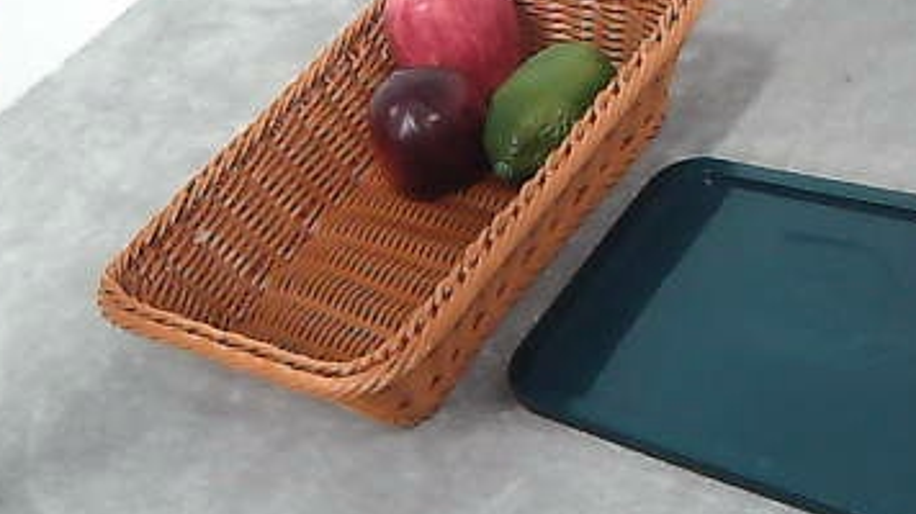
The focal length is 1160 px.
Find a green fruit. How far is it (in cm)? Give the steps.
Position in the image: (549, 104)
Opposite edges: (490, 163), (590, 42)
Apparent size = sqrt((590 - 490)**2 + (163 - 42)**2) = 157 px
Physical size ~ 7.6 cm
Depth = focal length * physical size / apparent size = 1160 * 7.6 / 157 = 56.2 cm
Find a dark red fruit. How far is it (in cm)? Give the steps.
Position in the image: (425, 127)
Opposite edges: (425, 67), (430, 198)
Apparent size = sqrt((430 - 425)**2 + (198 - 67)**2) = 131 px
Physical size ~ 6.2 cm
Depth = focal length * physical size / apparent size = 1160 * 6.2 / 131 = 54.9 cm
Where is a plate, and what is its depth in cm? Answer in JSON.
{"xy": [909, 373], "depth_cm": 44.3}
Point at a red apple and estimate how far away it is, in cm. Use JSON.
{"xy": [451, 11], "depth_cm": 58.2}
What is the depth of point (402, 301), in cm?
54.9
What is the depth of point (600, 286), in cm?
52.4
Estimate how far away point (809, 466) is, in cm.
42.9
